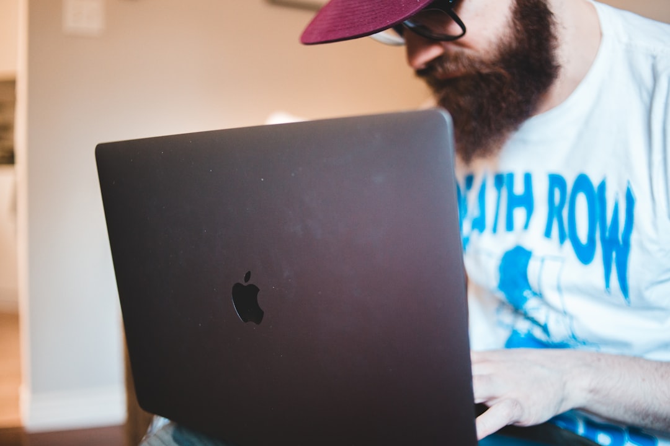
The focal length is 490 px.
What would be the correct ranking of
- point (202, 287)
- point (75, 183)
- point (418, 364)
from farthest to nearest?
1. point (75, 183)
2. point (202, 287)
3. point (418, 364)

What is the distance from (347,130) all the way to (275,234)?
0.37ft

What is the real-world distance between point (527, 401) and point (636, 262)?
313mm

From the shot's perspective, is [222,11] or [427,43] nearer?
[427,43]

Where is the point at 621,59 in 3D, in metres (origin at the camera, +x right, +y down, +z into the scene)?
(0.43, -0.25, 0.74)

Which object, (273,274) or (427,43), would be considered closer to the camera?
(273,274)

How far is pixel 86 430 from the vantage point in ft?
6.04

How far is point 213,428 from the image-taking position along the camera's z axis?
54cm

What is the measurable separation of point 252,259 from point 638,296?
0.57 meters

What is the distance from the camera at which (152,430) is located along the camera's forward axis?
736mm

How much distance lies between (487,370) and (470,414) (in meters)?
0.17

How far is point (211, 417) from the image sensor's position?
538mm

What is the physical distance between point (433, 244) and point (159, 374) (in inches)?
15.2

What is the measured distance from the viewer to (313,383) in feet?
1.45

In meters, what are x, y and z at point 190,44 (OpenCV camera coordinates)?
(-0.54, -0.67, 1.86)

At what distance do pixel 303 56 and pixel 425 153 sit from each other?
5.73ft

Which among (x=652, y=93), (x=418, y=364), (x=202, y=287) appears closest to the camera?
(x=418, y=364)

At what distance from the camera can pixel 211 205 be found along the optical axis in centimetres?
47

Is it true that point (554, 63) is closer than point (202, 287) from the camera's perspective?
No

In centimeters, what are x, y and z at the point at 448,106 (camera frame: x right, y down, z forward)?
(21, -21, 91)

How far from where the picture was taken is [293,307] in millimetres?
432

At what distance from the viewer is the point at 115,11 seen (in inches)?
69.9

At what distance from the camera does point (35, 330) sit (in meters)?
1.80
